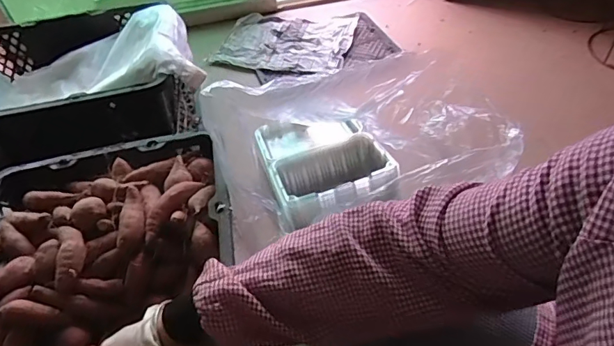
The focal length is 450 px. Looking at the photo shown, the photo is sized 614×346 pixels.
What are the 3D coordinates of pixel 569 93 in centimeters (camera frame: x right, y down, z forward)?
(72.5, -22.0, 124.3)

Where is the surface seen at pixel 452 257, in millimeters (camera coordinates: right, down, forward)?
(106, 62, 329)

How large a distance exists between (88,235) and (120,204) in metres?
0.06

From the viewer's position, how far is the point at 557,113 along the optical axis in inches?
48.83

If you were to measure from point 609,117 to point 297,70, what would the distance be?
0.90 m

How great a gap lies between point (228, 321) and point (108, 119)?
643 millimetres

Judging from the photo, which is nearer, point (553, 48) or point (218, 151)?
point (218, 151)

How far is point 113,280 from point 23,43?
77.3 centimetres

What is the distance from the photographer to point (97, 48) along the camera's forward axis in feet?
3.38

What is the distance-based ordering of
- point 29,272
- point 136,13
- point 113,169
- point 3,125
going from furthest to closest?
1. point 136,13
2. point 3,125
3. point 113,169
4. point 29,272

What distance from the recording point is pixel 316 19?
1.66m

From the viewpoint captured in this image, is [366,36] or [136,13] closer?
[136,13]

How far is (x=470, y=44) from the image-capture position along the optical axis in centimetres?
142.0

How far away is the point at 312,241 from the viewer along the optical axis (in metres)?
0.40

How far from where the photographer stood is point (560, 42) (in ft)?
4.39

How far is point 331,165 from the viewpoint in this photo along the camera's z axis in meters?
0.73

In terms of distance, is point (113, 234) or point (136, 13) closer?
point (113, 234)

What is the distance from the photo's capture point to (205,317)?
0.39m

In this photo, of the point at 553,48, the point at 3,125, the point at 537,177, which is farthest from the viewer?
the point at 553,48

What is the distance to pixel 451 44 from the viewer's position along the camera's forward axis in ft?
4.70

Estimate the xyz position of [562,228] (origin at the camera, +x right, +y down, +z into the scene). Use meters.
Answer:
(0.148, 0.032, 0.262)

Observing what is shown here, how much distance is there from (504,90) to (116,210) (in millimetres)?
1106

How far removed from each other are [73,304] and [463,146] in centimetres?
55.4
